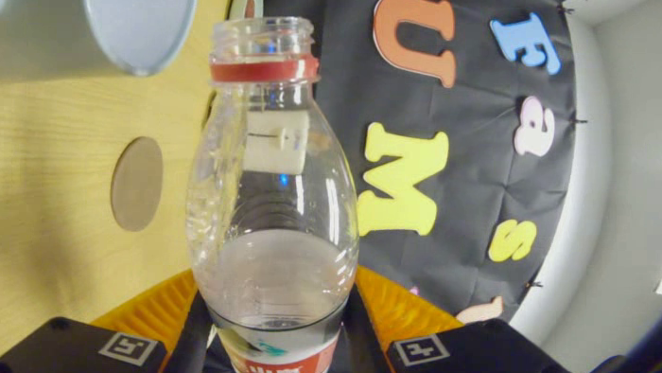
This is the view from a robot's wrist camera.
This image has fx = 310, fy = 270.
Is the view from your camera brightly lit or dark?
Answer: Brightly lit
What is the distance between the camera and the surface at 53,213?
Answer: 0.166 metres
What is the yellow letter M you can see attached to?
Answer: A black sheet
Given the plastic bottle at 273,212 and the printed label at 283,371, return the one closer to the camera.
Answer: the plastic bottle
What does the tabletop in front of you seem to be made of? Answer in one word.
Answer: Wood
